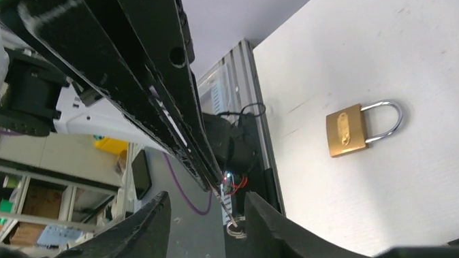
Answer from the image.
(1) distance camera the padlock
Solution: About 40.3 centimetres.
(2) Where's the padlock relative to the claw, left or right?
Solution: Right.
